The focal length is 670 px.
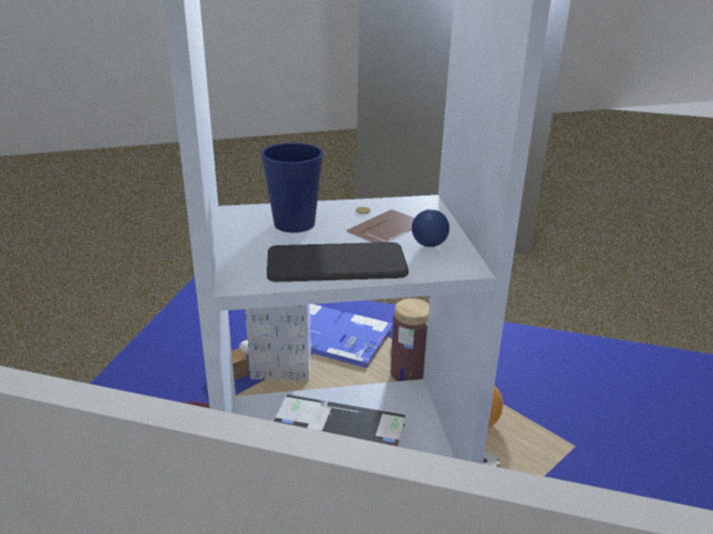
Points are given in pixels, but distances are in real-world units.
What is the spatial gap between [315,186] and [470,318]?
237 mm

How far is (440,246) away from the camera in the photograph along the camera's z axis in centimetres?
75.5

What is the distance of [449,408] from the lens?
2.941 ft

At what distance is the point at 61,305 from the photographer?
2.484m

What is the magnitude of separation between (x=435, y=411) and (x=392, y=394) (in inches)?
2.81

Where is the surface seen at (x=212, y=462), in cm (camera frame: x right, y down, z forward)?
(-7.5, 10.2, 34.7)

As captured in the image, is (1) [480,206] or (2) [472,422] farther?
(2) [472,422]

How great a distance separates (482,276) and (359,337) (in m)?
0.473

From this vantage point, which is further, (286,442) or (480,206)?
(480,206)

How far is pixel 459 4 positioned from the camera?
752mm

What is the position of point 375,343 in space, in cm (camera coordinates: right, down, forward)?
(3.2, 12.9, 112.4)

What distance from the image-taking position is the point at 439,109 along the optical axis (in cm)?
270.8

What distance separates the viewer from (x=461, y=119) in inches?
30.24

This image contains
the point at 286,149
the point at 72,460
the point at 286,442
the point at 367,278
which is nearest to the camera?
the point at 286,442

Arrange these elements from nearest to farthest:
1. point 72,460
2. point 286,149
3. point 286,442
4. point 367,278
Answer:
point 286,442 < point 72,460 < point 367,278 < point 286,149

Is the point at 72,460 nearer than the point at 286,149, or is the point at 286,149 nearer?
the point at 72,460

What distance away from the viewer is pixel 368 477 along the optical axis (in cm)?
32.2

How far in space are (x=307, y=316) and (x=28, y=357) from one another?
5.232 feet

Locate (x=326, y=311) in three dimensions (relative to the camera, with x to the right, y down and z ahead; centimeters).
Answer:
(-5.5, 8.0, 120.8)

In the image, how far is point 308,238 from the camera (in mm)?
766

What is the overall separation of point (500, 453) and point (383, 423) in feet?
0.545

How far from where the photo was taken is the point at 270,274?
676 millimetres

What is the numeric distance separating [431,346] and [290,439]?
0.647 metres
